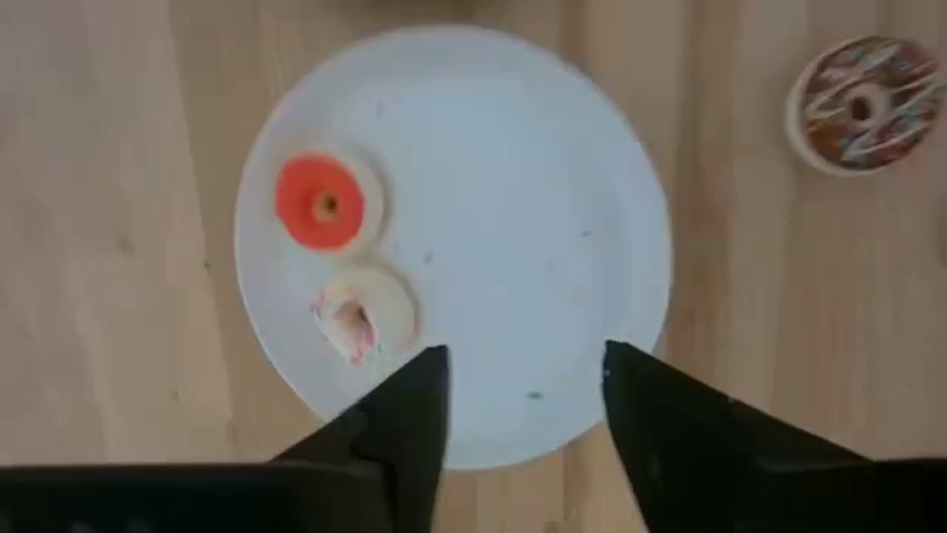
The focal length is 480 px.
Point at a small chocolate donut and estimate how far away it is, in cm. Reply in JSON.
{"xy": [863, 101], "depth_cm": 17.7}
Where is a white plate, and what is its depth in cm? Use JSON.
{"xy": [594, 222], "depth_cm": 20.8}
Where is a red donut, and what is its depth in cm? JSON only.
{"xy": [321, 200], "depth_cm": 21.7}
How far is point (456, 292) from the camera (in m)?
0.23
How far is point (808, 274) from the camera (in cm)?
20.9
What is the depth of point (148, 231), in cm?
26.0
